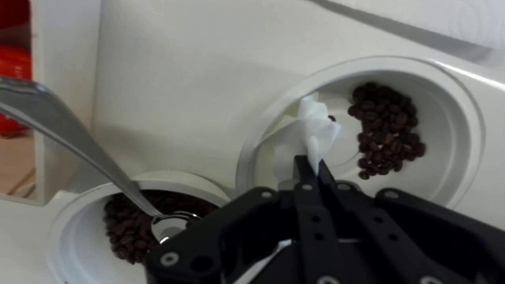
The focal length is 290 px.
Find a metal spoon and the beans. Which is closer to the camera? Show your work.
Metal spoon: pixel (79, 138), depth ≈ 13.9 cm
Beans: pixel (384, 130), depth ≈ 22.2 cm
Depths: 13.9 < 22.2
Closer to the camera: metal spoon
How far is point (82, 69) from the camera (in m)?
0.18
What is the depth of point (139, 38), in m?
0.19
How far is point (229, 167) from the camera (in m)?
0.24
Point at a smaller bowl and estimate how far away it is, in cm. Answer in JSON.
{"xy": [71, 237], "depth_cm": 21.6}
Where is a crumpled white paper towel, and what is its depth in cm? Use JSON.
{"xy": [315, 128], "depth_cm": 16.9}
